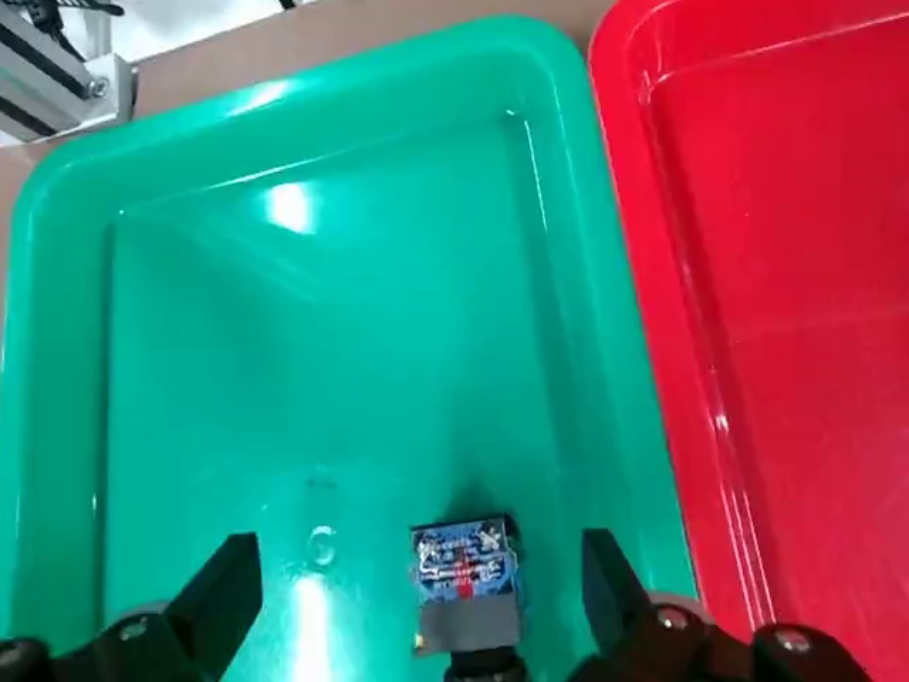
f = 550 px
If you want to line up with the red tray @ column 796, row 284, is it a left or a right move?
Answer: Right, that's it.
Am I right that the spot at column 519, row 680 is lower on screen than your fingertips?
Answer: Yes.
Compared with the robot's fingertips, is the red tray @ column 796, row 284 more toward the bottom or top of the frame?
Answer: The red tray @ column 796, row 284 is closer to the top edge than the robot's fingertips.
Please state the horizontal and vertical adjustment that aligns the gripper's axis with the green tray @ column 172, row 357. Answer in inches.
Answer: The gripper should go 4.8 inches to the left and 1.4 inches up.
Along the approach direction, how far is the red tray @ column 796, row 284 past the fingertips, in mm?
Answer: About 53 millimetres along the axis.
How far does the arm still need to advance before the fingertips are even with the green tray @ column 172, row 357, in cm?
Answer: Approx. 10.1 centimetres.
